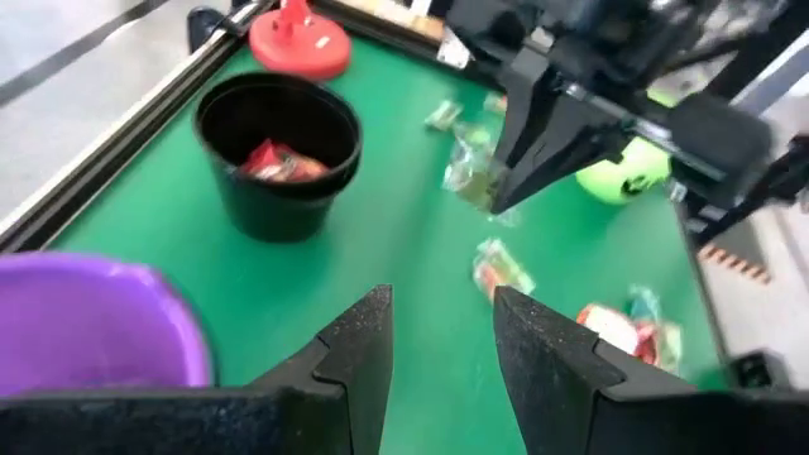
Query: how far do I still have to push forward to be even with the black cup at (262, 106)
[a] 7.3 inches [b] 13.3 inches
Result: b
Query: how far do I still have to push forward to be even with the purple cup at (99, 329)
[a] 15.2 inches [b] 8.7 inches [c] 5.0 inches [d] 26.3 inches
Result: c
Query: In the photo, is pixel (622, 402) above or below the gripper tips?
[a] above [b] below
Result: b
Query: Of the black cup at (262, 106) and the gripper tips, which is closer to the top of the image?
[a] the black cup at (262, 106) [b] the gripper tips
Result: a
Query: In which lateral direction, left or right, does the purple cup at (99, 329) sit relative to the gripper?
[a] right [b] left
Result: b
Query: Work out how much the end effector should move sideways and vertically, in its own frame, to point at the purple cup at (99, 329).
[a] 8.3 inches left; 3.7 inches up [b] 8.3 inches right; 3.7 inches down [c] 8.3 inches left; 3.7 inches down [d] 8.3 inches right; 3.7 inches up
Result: c
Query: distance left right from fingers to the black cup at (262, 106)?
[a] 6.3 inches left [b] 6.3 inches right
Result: a
